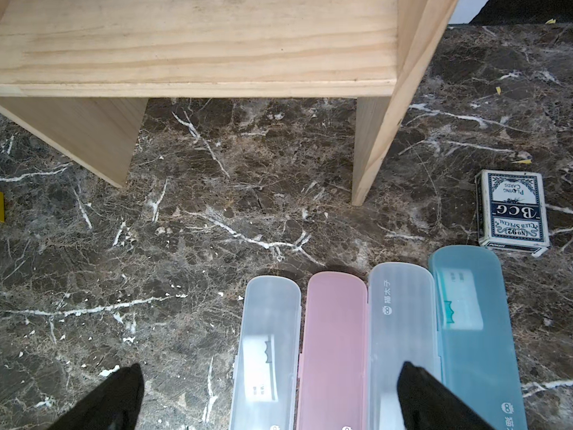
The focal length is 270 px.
Seen from the camera, of the spot at (x=161, y=60) and the spot at (x=271, y=114) the further one is the spot at (x=271, y=114).
Relative to the camera, the spot at (x=196, y=347) sits at a depth of 34.5 cm.
The distance of the spot at (x=388, y=34) from the spot at (x=196, y=347) is about 37.7 cm.
The z-distance from the camera to the spot at (x=388, y=34) is 20.6 cm.
As the crow flies, the spot at (x=537, y=281) to the spot at (x=166, y=165) is 53.7 cm.
The distance of the spot at (x=161, y=60) from the spot at (x=271, y=114) is about 24.7 cm.
